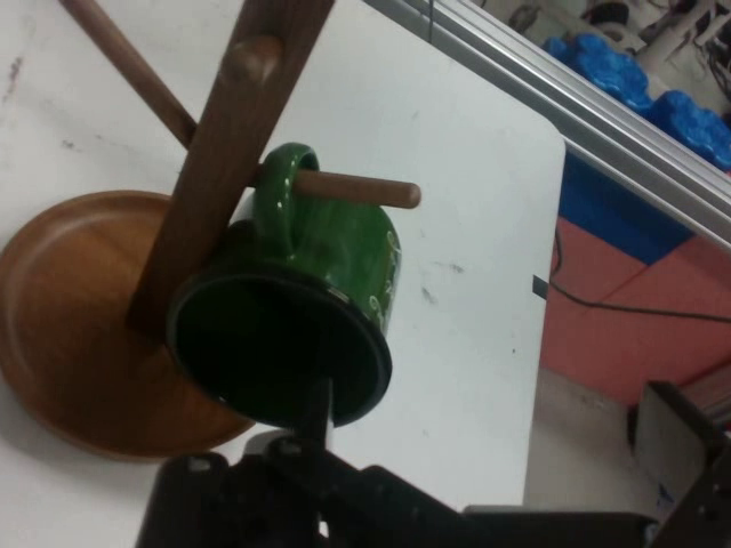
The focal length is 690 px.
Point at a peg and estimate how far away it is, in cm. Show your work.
Position in the image: (353, 187)
Endpoints: (296, 182), (420, 197)
Apparent size = √((420 − 296)² + (197 − 182)²) = 125 px
Physical size ≈ 4.7 cm
Distance from the camera = focal length × physical size ÷ apparent size = 690 × 4.7 ÷ 125 = 25.9 cm
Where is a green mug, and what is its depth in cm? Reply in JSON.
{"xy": [344, 257], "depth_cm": 27.3}
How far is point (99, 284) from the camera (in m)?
0.358
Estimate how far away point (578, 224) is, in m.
1.048
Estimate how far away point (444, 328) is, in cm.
46.9
